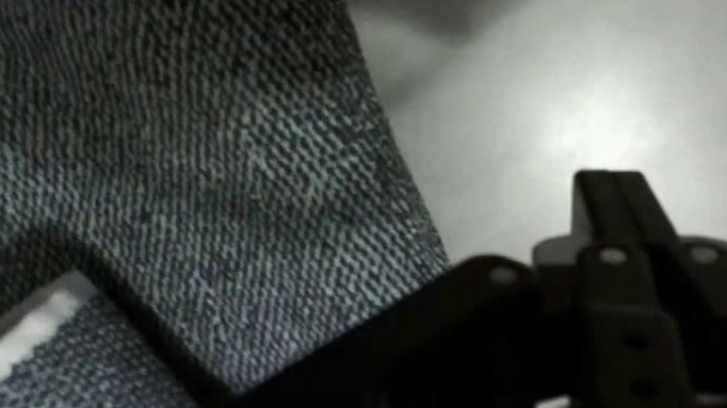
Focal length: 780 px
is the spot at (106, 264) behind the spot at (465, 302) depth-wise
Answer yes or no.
yes

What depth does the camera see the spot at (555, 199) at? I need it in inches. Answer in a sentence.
It's roughly 10.6in from the lens.

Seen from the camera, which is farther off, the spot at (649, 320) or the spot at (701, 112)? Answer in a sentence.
The spot at (701, 112) is deeper.

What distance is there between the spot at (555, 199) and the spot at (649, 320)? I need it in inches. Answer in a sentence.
I get 6.8in.

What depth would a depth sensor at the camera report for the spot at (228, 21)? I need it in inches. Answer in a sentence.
It's about 8.3in away.

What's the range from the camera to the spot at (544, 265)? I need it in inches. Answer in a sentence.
Its depth is about 5.3in.

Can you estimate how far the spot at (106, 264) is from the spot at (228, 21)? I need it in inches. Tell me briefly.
3.5in or so.

